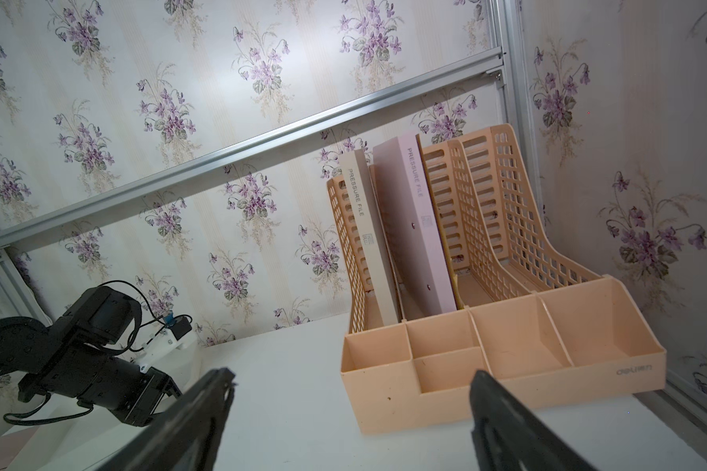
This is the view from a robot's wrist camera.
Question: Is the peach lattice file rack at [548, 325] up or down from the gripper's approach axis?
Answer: Down.

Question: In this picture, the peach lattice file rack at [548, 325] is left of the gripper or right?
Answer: Right.

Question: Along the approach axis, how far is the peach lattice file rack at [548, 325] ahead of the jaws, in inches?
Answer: 6.6 inches.

